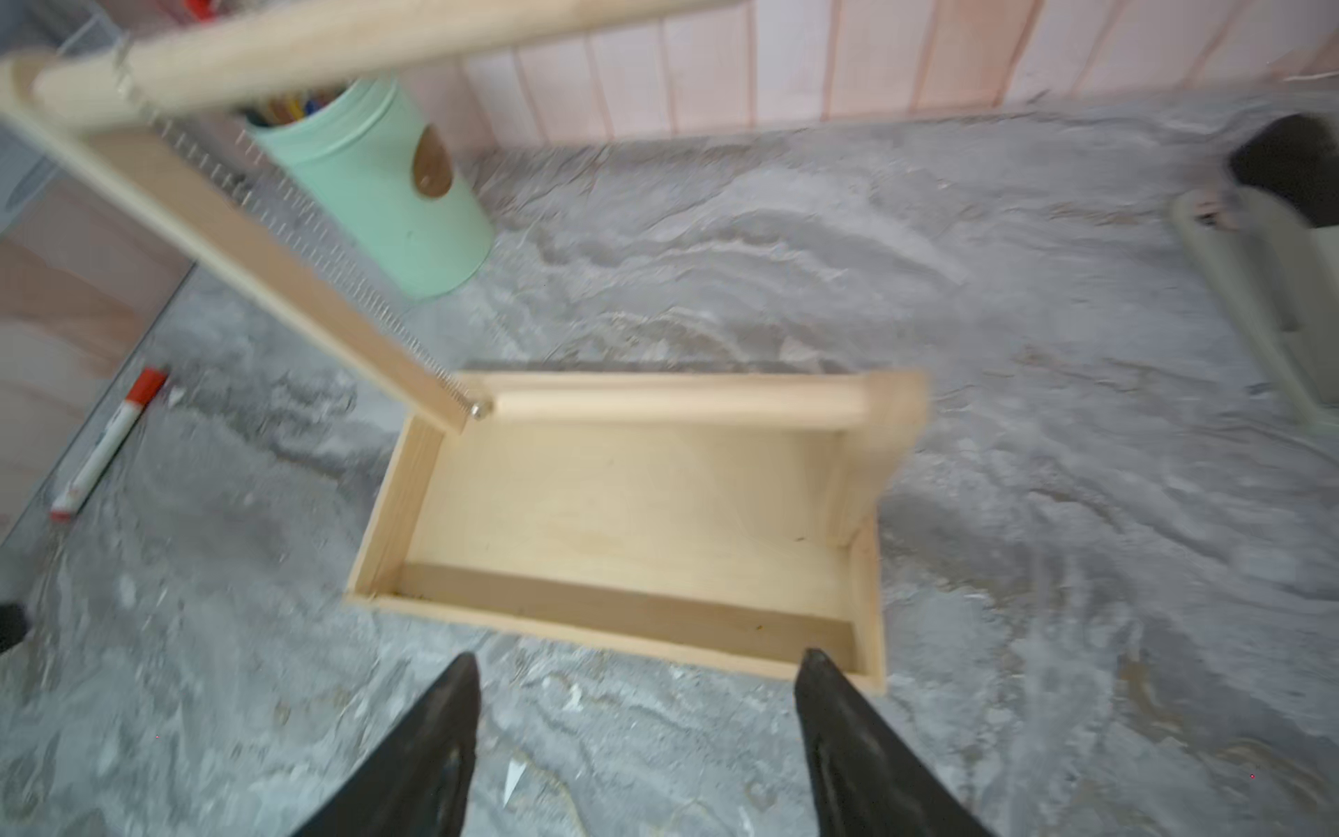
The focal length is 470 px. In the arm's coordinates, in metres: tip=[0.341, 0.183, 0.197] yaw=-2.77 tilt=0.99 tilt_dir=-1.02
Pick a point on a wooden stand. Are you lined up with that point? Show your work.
Wooden stand: pixel (644, 513)
Going straight down, the gripper lands at: (729, 685)
Error right in the image ~ -0.048 m
Error up in the image ~ 0.091 m
Image right, in the arm's axes = (cos(yaw), sin(yaw)) = (cos(-2.77), sin(-2.77)) = (-0.932, -0.363)
Image up, in the arm's axes = (-sin(yaw), cos(yaw)) = (0.363, -0.932)
Move = error right * image right + error up * image up = -0.048 * (-0.932, -0.363) + 0.091 * (0.363, -0.932) = (0.078, -0.067) m
New position = tip + move = (0.341, 0.183) + (0.078, -0.067) = (0.419, 0.116) m
Distance to move = sqrt(0.078**2 + (-0.067)**2) = 0.103 m
Lined up (within 0.02 m)? 0.103 >= 0.02, so no
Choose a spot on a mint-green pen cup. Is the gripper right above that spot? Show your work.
Mint-green pen cup: pixel (356, 155)
Going straight down, the gripper lands at: (729, 685)
Error right in the image ~ -0.222 m
Error up in the image ~ 0.298 m
Image right, in the arm's axes = (cos(yaw), sin(yaw)) = (cos(-2.77), sin(-2.77)) = (-0.932, -0.363)
Image up, in the arm's axes = (-sin(yaw), cos(yaw)) = (0.363, -0.932)
Move = error right * image right + error up * image up = -0.222 * (-0.932, -0.363) + 0.298 * (0.363, -0.932) = (0.315, -0.197) m
New position = tip + move = (0.341, 0.183) + (0.315, -0.197) = (0.656, -0.014) m
Distance to move = sqrt(0.315**2 + (-0.197)**2) = 0.372 m
Lined up (within 0.02 m)? 0.372 >= 0.02, so no
